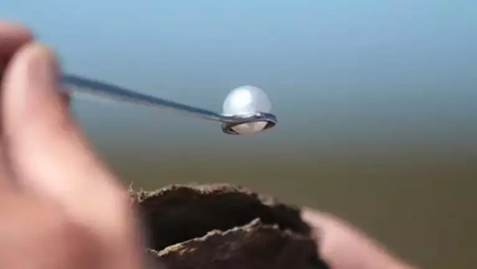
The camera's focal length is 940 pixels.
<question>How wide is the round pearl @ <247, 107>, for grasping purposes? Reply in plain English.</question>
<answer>The physical width of the round pearl @ <247, 107> comes out to 1.2 centimetres.</answer>
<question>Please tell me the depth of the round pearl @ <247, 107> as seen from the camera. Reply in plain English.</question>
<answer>Relative to the camera, the round pearl @ <247, 107> sits at a depth of 22.6 centimetres.</answer>
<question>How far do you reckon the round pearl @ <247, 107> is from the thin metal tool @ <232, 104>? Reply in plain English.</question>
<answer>The distance of the round pearl @ <247, 107> from the thin metal tool @ <232, 104> is about 0.5 centimetres.</answer>
